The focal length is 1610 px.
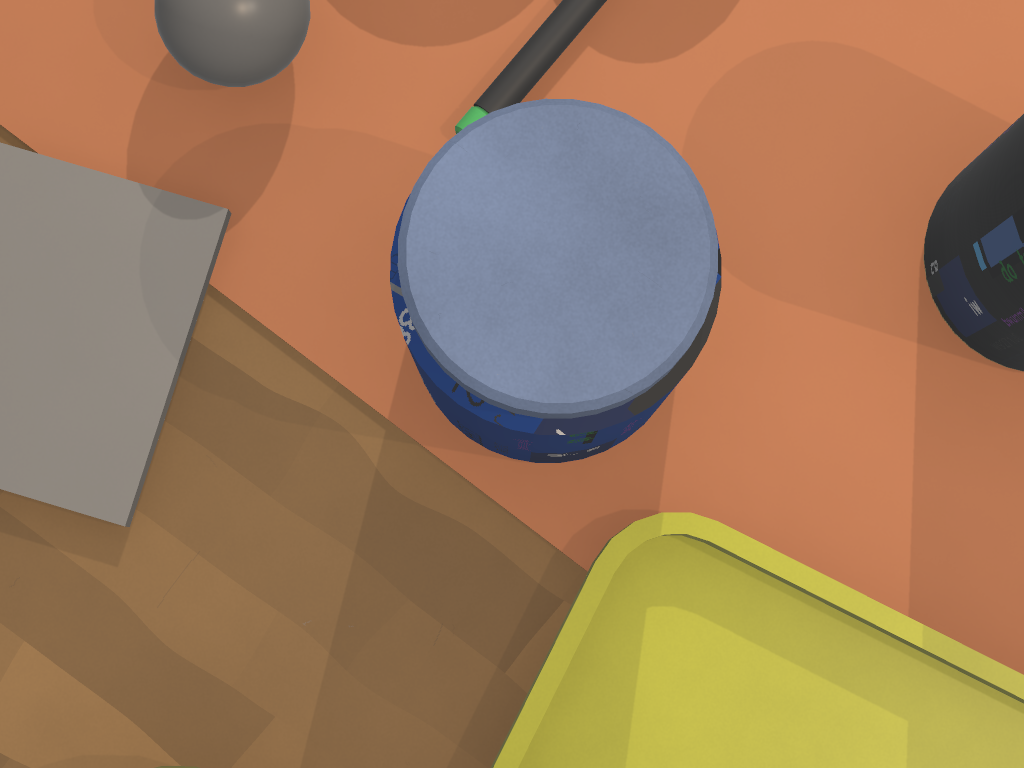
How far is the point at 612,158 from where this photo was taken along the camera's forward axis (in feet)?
1.158

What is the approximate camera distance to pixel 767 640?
1.460ft

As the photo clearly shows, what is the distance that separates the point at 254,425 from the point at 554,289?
140 mm

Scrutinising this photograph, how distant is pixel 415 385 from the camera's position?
1.500ft

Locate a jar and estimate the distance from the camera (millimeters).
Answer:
(555, 277), 350 millimeters

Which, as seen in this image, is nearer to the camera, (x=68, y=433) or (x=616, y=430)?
(x=616, y=430)

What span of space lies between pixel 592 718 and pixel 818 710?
0.204 feet

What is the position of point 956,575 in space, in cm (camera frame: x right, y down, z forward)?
(12.4, 5.3, 45.0)

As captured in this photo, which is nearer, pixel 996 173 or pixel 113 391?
pixel 996 173

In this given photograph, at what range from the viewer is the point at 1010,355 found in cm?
43.9

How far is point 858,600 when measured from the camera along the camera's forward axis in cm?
43.3

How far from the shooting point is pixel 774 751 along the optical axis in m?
0.441

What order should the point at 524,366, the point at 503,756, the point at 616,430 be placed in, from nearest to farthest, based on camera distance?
1. the point at 524,366
2. the point at 616,430
3. the point at 503,756

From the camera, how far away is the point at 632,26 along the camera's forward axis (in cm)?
47.0

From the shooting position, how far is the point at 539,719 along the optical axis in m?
0.430

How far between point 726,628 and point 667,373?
0.378 ft

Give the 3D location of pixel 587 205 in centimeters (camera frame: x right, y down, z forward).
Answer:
(1.6, -3.9, 35.2)

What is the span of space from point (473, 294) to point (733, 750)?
0.545ft
